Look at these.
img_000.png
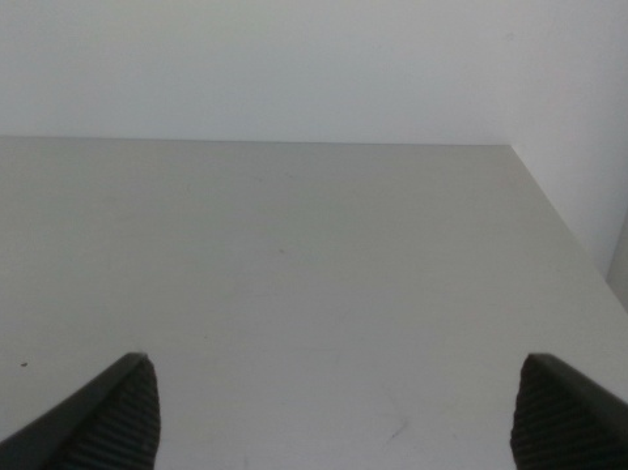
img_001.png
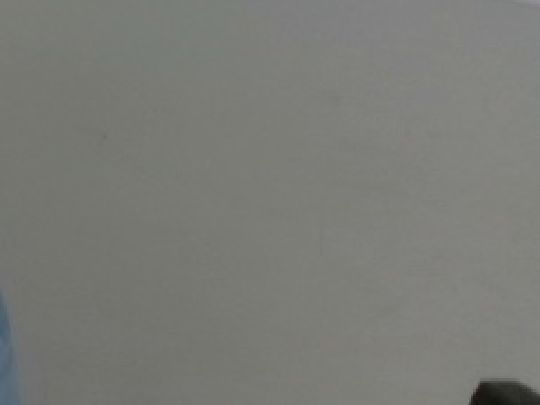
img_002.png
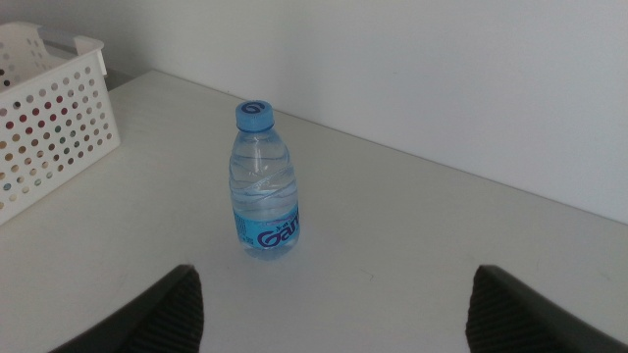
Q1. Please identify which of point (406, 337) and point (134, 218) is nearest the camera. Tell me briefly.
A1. Point (406, 337) sits closer.

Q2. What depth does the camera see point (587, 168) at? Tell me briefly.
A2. I'd say 47.9 cm.

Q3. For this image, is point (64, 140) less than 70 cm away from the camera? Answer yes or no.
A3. yes

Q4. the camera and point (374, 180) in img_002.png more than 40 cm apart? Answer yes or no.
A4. yes

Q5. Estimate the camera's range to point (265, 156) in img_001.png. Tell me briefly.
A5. Somewhere near 41.5 cm.

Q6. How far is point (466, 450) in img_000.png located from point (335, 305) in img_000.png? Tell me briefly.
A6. It comes to 13.0 cm.

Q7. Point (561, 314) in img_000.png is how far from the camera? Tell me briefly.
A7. Its depth is about 39.7 cm.

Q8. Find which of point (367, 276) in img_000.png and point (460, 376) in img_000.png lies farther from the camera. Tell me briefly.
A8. Point (367, 276) in img_000.png is farther.

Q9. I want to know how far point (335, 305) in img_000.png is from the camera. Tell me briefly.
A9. 39.7 cm from the camera.

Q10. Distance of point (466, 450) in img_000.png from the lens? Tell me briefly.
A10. Roughly 29.9 cm from the viewpoint.

